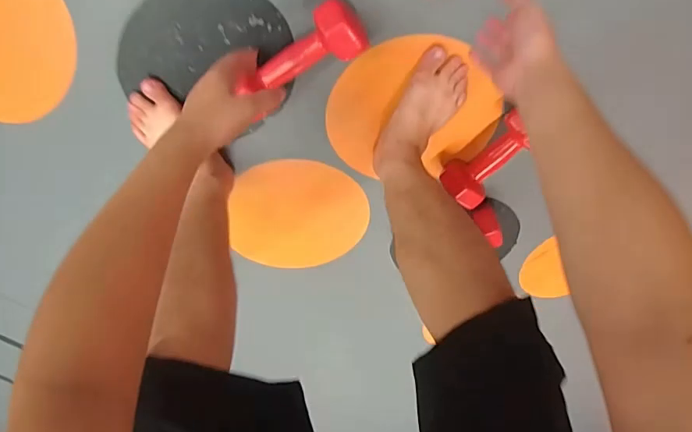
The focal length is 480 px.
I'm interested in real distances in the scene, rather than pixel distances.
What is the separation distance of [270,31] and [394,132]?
0.814 ft

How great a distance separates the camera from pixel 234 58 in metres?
0.477

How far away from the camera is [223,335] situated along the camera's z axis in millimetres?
569

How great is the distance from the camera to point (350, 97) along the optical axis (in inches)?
29.32

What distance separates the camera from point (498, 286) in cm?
52.8

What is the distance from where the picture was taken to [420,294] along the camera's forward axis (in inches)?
22.36

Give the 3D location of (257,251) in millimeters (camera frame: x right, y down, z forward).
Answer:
(-182, 70, 972)

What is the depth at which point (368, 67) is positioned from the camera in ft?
2.320

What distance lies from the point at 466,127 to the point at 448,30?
0.232 meters

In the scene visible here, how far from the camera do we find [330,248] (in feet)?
3.206

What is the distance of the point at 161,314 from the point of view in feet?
1.677

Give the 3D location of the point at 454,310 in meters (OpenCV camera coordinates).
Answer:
(0.122, 0.108, 0.526)

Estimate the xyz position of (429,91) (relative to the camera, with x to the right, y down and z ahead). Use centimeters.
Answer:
(12.5, -19.3, 71.7)

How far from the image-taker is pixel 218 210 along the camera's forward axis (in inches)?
26.63
